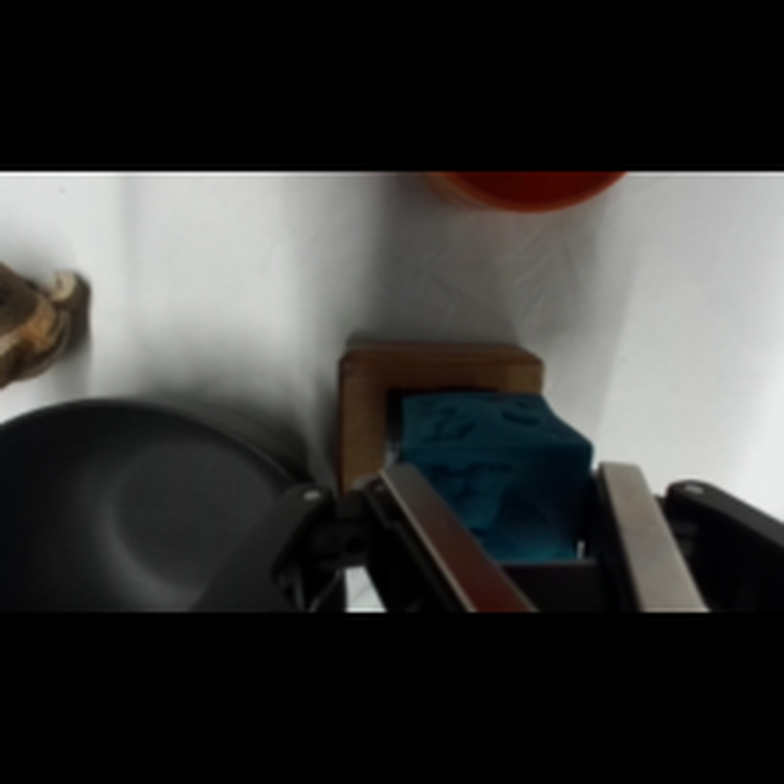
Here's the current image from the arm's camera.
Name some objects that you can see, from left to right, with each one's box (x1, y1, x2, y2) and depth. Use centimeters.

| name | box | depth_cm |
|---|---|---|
| brown toy animal | [0, 262, 84, 388] | 17.7 |
| brown wooden box | [340, 343, 546, 494] | 17.9 |

